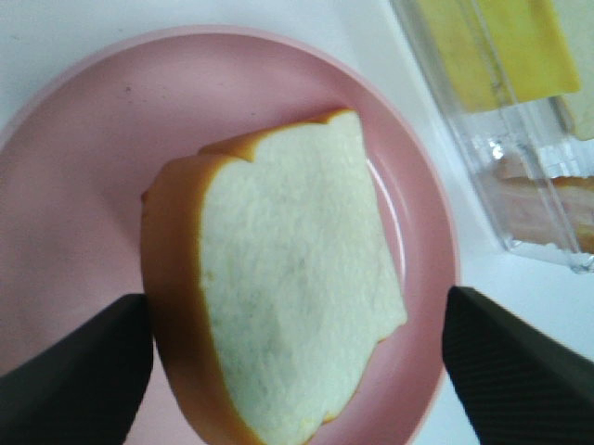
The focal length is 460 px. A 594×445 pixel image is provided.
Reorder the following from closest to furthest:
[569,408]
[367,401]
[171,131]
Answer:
[569,408] < [171,131] < [367,401]

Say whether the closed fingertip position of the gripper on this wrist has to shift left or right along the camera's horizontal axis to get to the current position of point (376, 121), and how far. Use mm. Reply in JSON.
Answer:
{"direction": "right", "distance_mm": 38}

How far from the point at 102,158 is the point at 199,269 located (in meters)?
0.10

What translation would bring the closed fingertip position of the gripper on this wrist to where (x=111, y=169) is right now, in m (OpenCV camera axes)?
(-0.073, -0.045, 0.064)

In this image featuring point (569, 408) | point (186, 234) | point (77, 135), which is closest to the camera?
point (569, 408)

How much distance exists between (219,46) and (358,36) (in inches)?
3.73

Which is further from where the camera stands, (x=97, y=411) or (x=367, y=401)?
(x=367, y=401)

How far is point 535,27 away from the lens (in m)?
0.20

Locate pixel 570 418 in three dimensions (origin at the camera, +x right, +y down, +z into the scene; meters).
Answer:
(0.042, 0.033, 0.070)

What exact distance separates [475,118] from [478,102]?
0.01 m

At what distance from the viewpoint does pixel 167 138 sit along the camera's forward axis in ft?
0.64

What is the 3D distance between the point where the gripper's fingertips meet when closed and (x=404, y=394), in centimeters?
13.2

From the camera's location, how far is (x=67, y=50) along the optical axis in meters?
0.18

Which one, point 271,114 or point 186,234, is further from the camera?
point 271,114

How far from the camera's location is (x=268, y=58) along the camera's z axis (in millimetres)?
193

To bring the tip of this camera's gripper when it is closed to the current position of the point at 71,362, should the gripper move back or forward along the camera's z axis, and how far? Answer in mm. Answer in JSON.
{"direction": "back", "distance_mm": 37}

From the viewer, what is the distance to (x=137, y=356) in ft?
0.36

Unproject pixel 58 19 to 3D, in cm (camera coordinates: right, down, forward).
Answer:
(-9.4, -7.3, 18.4)

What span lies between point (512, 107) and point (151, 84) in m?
0.17

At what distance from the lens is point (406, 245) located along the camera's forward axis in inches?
9.40

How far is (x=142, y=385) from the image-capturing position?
113 millimetres

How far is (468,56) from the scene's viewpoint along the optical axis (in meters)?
0.23

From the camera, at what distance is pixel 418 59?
0.26 metres

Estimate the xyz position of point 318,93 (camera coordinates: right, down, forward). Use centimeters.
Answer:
(1.1, -5.0, 20.9)

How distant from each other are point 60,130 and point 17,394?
0.12 m

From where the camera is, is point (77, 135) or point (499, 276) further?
point (499, 276)
